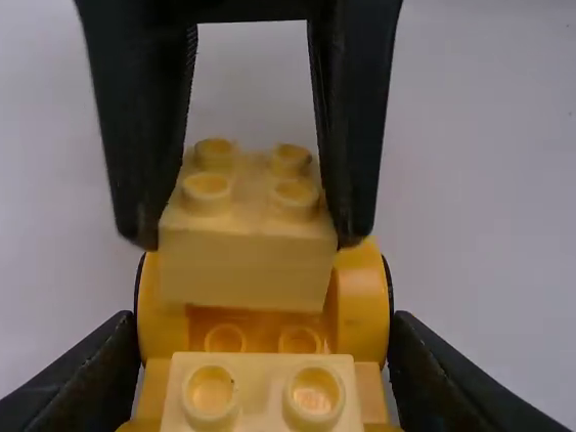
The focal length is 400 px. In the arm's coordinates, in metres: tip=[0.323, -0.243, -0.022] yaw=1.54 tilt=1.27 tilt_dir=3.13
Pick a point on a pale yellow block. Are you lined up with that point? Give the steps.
Pale yellow block: pixel (259, 402)
Going straight down, the gripper lands at: (259, 335)
Gap right in the image: about 0.001 m
Gap up in the image: about -0.023 m
Image right, in the arm's axes = (cos(yaw), sin(yaw)) = (cos(1.54), sin(1.54)) = (0.031, 1.000)
Image up, in the arm's axes = (-sin(yaw), cos(yaw)) = (-1.000, 0.031)
Move = gap right * image right + gap up * image up = 0.001 * (0.031, 1.000) + (-0.023) * (-1.000, 0.031) = (0.023, 0.000) m
Target = tip + move = (0.323, -0.243) + (0.023, 0.000) = (0.346, -0.243) m
Distance to move = sqrt(0.023^2 + 0.000^2) = 0.023 m
Lined up (within 0.02 m)? 0.023 >= 0.02, so no
